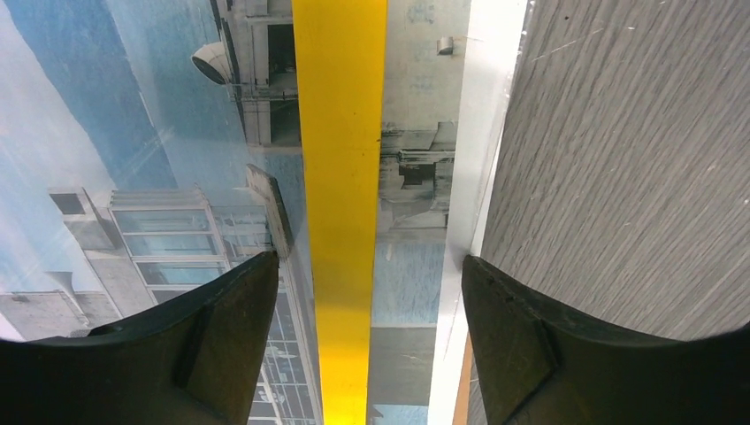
(1) how far is the hand from the yellow frame bar at the finger tips
Give it in m.
Solution: 0.087 metres.
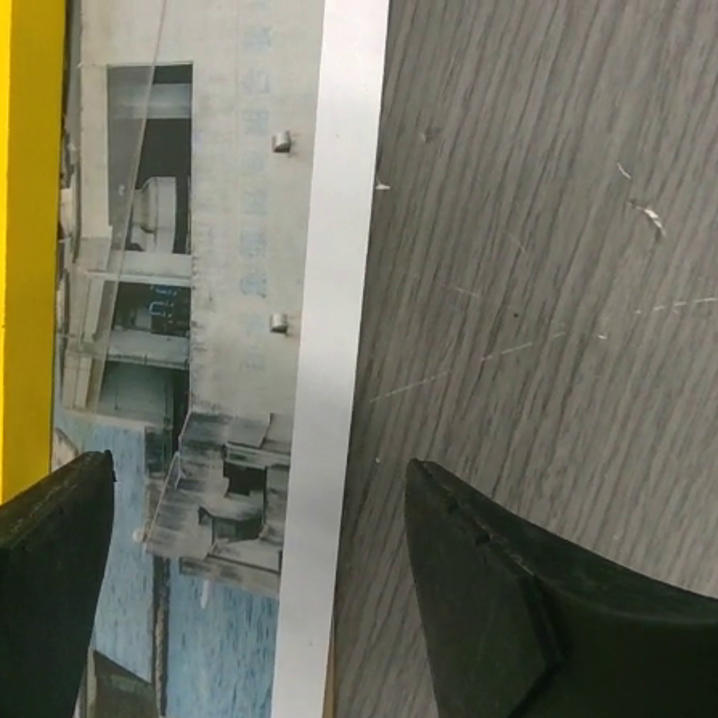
(2) how far is the hand from the yellow frame bar near (2,55) at the finger tips
Give it in m.
Solution: 0.108 metres.
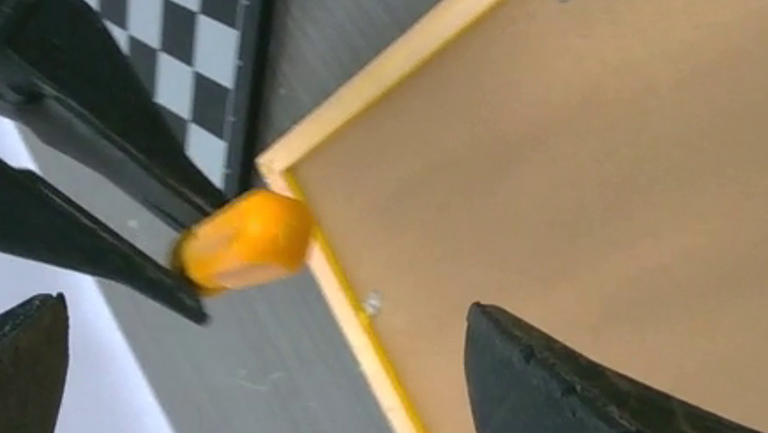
(3) how far is the hand from the small orange nub at the finger tips
Give it in m.
Solution: 0.014 metres.
